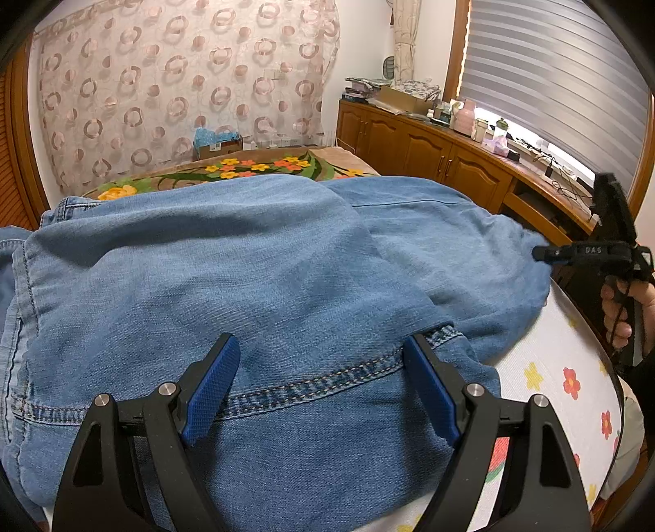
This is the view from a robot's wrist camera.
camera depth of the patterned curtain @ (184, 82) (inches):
43.1
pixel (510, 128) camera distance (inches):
41.0
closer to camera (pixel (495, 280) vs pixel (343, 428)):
pixel (343, 428)
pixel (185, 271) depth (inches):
5.1
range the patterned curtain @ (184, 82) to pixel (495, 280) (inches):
73.1
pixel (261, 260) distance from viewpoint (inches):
5.6
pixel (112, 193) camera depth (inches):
29.0
